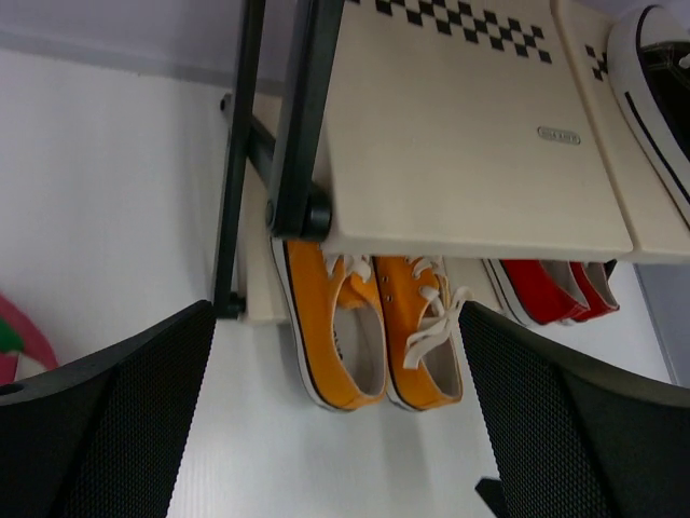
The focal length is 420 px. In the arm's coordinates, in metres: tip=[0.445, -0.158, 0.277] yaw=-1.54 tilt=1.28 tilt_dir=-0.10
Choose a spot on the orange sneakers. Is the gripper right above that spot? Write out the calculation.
Orange sneakers: at (372, 335)
Spot straight below the gripper: (221, 383)
Offset right in the image ≈ 0.109 m
Offset up in the image ≈ 0.037 m
Image right, in the arm's axes = (cos(yaw), sin(yaw)) = (cos(-1.54), sin(-1.54)) = (0.031, -1.000)
Image up, in the arm's axes = (-sin(yaw), cos(yaw)) = (1.000, 0.031)
Move = offset right × image right + offset up × image up = 0.109 × (0.031, -1.000) + 0.037 × (1.000, 0.031) = (0.040, -0.108) m
Goal = tip + move = (0.445, -0.158) + (0.040, -0.108) = (0.485, -0.266) m
Distance to move = √(0.040² + (-0.108)²) = 0.115 m
Lined up (within 0.02 m)? 0.115 ≥ 0.02, so no
